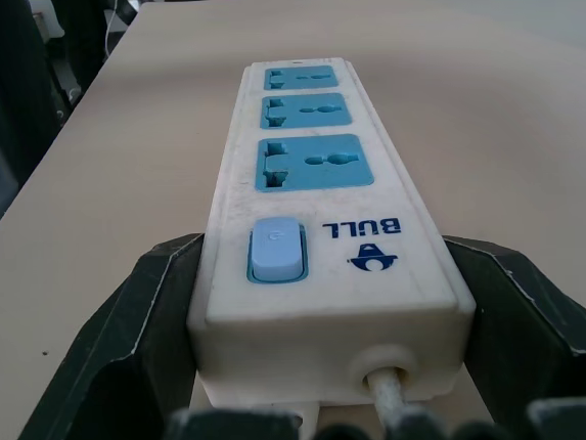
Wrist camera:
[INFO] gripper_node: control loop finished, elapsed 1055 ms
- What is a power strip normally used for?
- Plugging in several electrical devices.
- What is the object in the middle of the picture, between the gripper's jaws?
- A white power strip.
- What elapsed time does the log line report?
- The log line reports an elapsed time of 1055 ms.
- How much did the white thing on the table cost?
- Can't tell from the photo.
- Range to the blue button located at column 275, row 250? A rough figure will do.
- 83 millimetres
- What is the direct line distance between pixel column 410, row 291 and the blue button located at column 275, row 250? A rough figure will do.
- 28 millimetres
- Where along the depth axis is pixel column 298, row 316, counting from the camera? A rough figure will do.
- 74 millimetres
